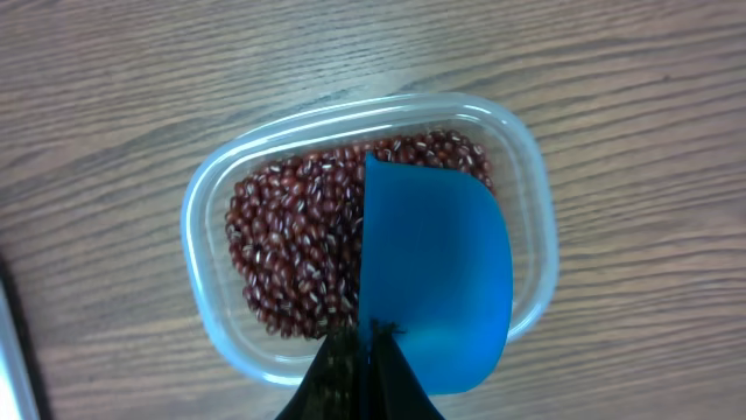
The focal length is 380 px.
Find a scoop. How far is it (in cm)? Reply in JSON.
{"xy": [436, 272], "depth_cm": 10.4}
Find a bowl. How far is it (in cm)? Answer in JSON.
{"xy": [273, 359], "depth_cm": 17.1}
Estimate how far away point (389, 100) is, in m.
0.156
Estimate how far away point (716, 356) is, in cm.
25.0
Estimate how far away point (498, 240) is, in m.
0.111
